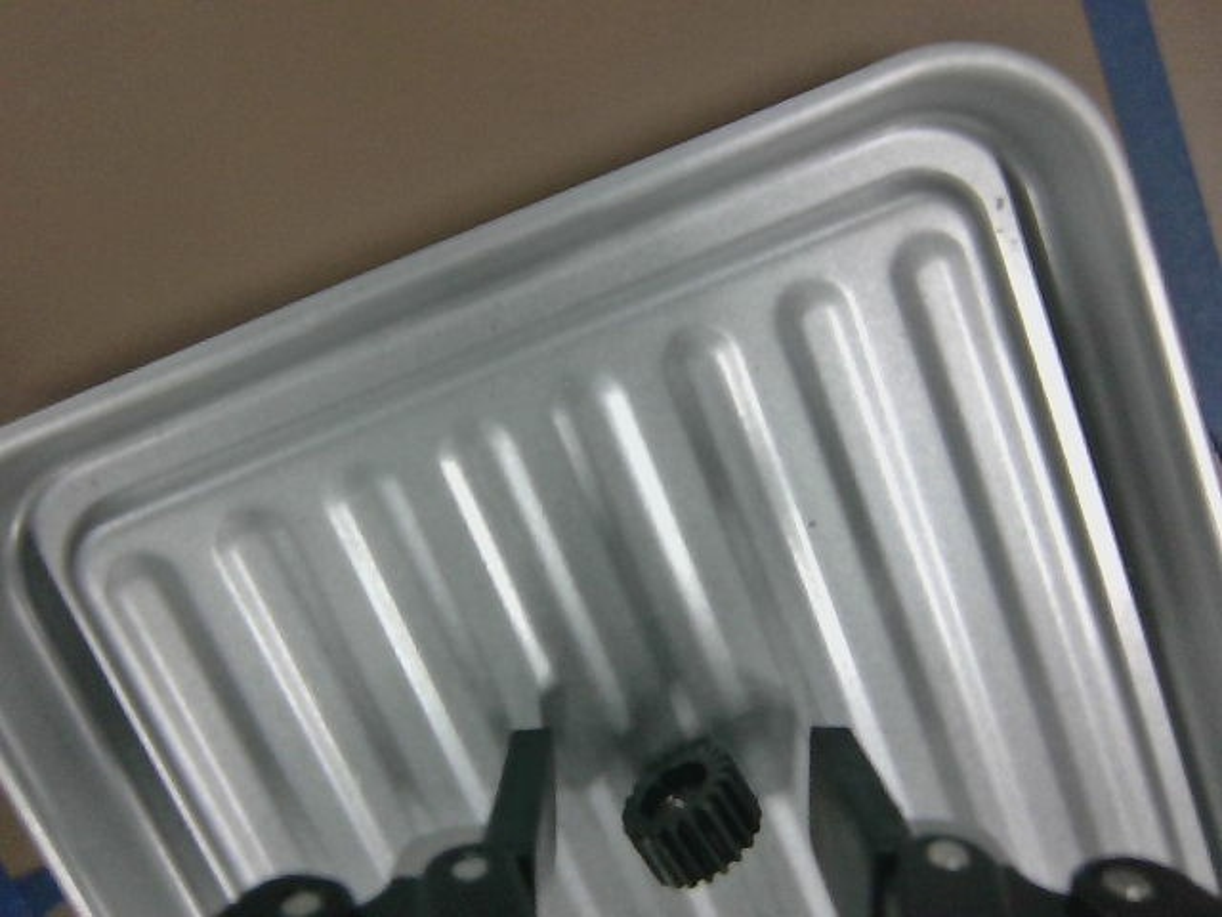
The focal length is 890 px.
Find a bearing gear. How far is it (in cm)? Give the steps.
Position in the image: (692, 814)
Edges: (656, 759), (726, 871)
Apparent size = √((726 − 656)² + (871 − 759)²) = 132 px
Real size ≈ 2.3 cm
Distance from the camera = focal length × real size ÷ apparent size = 890 × 2.3 ÷ 132 = 15.5 cm
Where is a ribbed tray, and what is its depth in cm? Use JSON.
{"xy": [478, 239], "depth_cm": 13.4}
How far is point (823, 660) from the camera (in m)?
0.16
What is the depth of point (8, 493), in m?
0.14
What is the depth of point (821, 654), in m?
0.16
